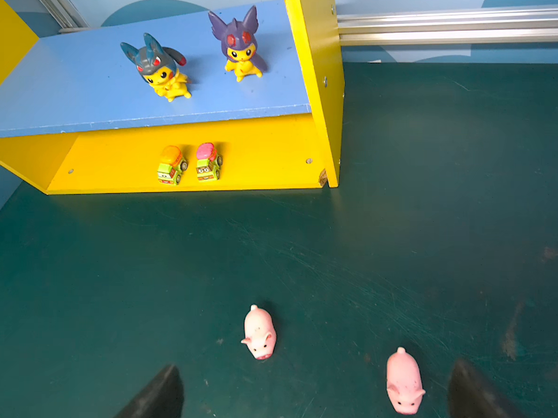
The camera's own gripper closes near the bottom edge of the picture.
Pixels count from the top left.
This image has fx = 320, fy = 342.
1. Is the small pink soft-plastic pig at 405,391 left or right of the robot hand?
Right, I think.
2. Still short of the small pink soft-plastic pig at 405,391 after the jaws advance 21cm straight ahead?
no
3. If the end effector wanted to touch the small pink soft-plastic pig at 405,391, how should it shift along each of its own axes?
The gripper should go 9.0cm to the right, 18.2cm down and 12.4cm forward.
